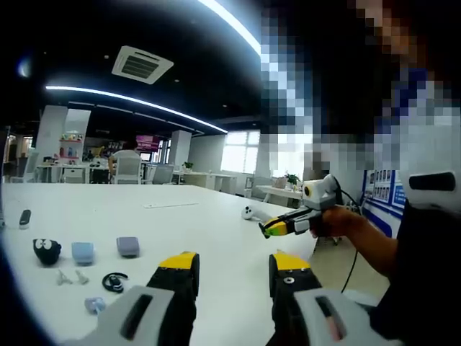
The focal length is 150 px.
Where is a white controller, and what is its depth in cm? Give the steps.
Position in the image: (250, 212)
Opposite edges: (242, 211), (270, 216)
Span in pixels = √((270 - 242)² + (216 - 211)²) = 28 px
True span ≈ 11.7 cm
Distance = focal length · true span / span in pixels = 150 · 11.7 / 28 = 62.7 cm
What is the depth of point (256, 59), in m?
1.713
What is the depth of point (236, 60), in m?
1.799
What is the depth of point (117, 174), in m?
1.950
